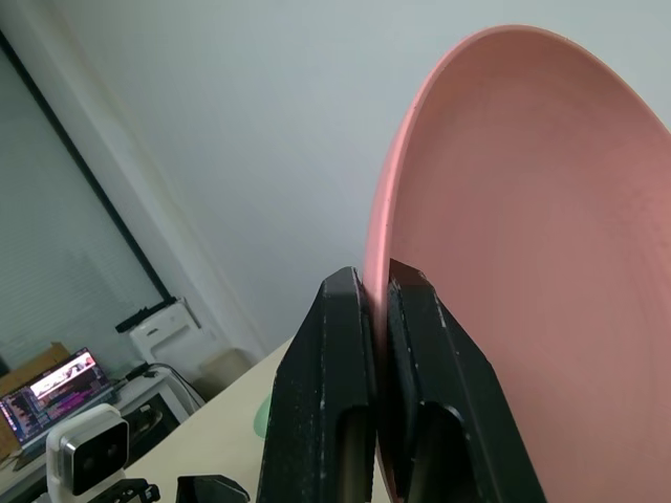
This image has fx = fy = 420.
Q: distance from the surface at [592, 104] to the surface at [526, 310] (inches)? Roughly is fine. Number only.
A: 4
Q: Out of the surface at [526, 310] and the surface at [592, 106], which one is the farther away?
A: surface at [592, 106]
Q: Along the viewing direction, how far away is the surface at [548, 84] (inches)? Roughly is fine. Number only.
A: 6
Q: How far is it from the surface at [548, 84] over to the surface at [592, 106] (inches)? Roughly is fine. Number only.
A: 1
